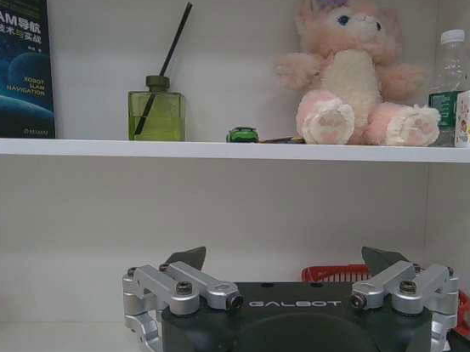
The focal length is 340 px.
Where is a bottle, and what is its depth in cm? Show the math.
Pixel: (157, 108)
Endpoints: (128, 108), (184, 108)
Span in pixels = 184 - 128 = 56 px
Real span ≈ 9.4 cm
Distance from the camera = focal length × real span / span in pixels = 340 × 9.4 / 56 = 57.1 cm
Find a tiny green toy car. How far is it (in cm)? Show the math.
Pixel: (242, 133)
Endpoints: (227, 134), (257, 134)
Span in pixels = 257 - 227 = 30 px
Real span ≈ 4.3 cm
Distance from the camera = focal length × real span / span in pixels = 340 × 4.3 / 30 = 48.7 cm
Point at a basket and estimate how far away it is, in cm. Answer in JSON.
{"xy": [353, 273], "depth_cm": 64.3}
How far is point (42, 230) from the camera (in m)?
0.621
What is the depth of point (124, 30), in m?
0.596
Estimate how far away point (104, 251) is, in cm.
63.0
